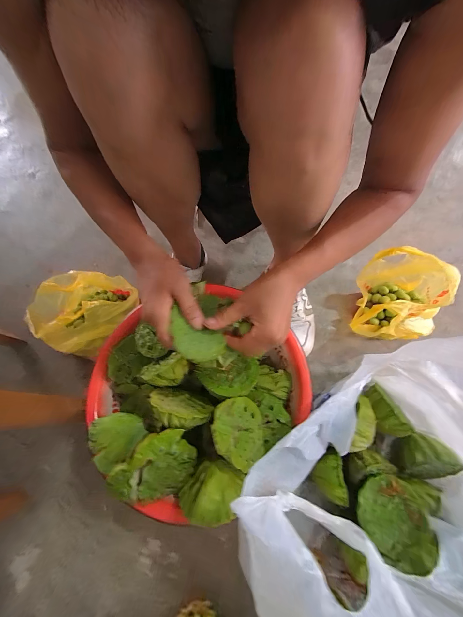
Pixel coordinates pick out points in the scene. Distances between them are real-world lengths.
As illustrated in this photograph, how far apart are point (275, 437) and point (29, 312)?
50.7 cm

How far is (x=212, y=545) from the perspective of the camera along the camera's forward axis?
1.167 ft

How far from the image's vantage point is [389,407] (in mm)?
368

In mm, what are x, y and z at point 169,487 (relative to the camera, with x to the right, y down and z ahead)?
(-82, 237, 296)

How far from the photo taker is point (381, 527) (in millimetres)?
323

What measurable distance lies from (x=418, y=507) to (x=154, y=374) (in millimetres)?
415

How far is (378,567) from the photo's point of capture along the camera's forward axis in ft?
0.78

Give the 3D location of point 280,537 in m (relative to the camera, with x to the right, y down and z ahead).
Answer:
(0.041, 0.191, 0.187)

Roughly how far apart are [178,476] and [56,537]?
272 mm

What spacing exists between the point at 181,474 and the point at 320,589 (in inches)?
7.18

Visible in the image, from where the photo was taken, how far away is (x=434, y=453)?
1.170 ft

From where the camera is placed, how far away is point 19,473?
1.280ft

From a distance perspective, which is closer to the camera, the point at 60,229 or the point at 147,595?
the point at 147,595

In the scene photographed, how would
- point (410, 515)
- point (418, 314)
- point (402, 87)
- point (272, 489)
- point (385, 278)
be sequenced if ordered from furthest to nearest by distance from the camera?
1. point (385, 278)
2. point (418, 314)
3. point (410, 515)
4. point (272, 489)
5. point (402, 87)

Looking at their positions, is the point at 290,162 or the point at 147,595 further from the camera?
the point at 147,595

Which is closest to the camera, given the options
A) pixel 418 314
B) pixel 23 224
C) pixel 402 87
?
pixel 402 87

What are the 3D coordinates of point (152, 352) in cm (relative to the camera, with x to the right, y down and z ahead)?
(-13.0, 7.3, 36.7)

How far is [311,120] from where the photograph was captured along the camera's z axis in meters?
0.17

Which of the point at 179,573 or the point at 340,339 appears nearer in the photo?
the point at 179,573

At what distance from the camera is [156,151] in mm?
225

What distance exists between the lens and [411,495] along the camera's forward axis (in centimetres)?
32.4

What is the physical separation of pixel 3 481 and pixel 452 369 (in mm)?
725

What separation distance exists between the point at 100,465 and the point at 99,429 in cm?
4.3
